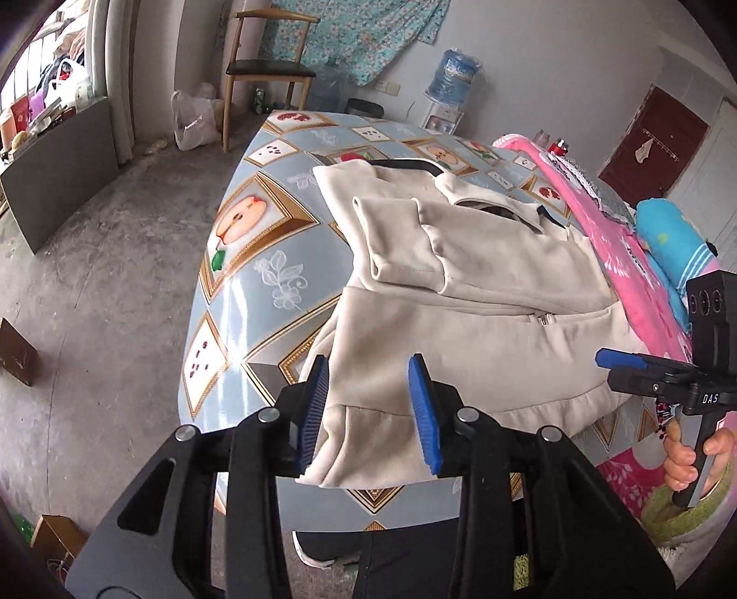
Prompt: At what distance from the camera does the surface at (200, 177) appear? Report lengths in m. Digits only.
Response: 0.951

Prompt: Estimate the distance from the camera to the surface at (307, 125). Report lengths in m. Digits only.
Response: 0.419

Prompt: Quick one: depth of the surface at (393, 367)? Report lengths in m. Digits only.
Response: 0.178

Prompt: I want to know how far the surface at (458, 484) is from the camera. Report lengths in m. Digits only.
Response: 0.163

Prompt: Range to the surface at (359, 404)? Report lengths in m. Digits only.
Response: 0.155

